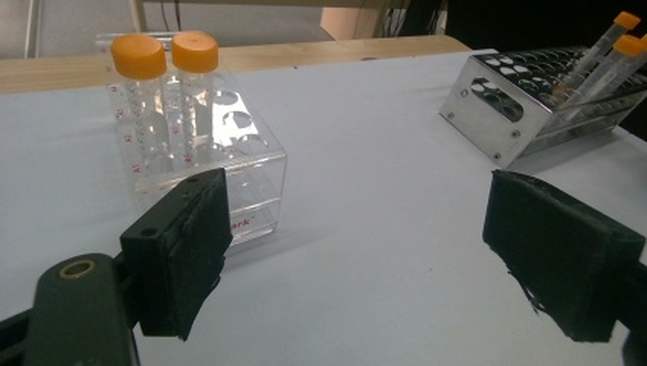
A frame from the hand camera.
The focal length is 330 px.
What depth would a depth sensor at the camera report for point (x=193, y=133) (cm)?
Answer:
18.3 cm
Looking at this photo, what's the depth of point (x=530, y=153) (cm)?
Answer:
34.3 cm
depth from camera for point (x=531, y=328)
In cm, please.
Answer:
22.2 cm
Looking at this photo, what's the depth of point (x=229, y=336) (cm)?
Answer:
18.2 cm
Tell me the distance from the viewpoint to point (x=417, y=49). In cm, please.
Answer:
57.3 cm
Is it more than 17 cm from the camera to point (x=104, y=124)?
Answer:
yes
